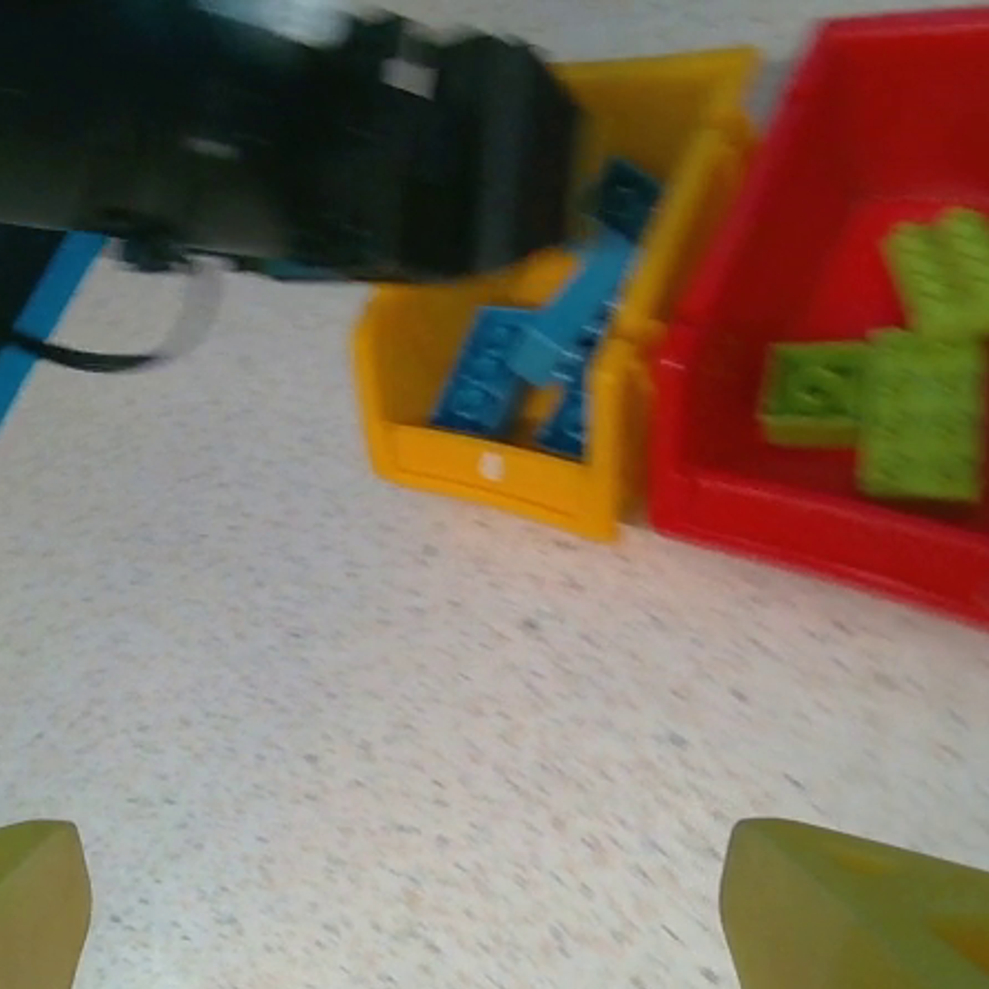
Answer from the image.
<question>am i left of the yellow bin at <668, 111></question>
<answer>Yes</answer>
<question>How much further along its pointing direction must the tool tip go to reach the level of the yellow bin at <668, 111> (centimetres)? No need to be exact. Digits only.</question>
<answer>31</answer>
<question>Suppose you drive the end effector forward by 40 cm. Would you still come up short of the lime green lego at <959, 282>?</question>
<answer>No</answer>
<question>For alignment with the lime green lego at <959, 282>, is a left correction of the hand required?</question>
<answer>No</answer>
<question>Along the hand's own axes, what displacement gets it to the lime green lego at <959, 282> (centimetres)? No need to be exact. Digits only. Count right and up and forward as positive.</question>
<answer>19, 2, 23</answer>
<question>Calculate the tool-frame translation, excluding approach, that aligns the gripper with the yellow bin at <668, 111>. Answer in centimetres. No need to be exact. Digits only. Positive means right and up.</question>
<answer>11, 7</answer>
